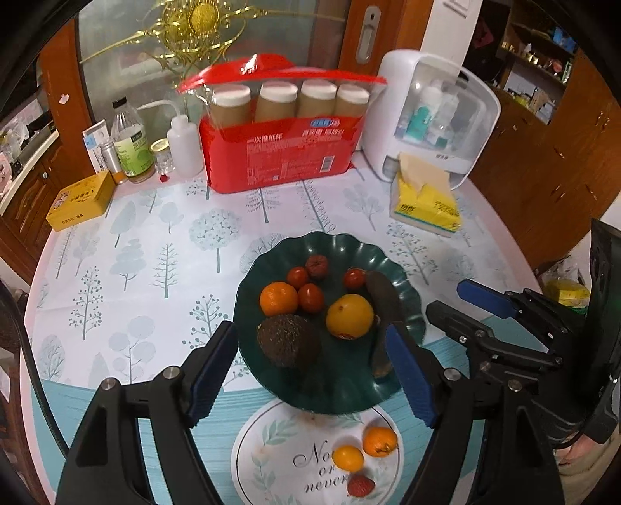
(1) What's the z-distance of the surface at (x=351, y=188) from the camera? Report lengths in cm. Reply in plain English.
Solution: 45.2 cm, roughly.
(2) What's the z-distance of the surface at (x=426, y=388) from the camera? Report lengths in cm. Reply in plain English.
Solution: 6.9 cm, roughly.
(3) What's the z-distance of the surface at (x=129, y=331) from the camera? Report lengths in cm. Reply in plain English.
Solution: 25.0 cm, roughly.
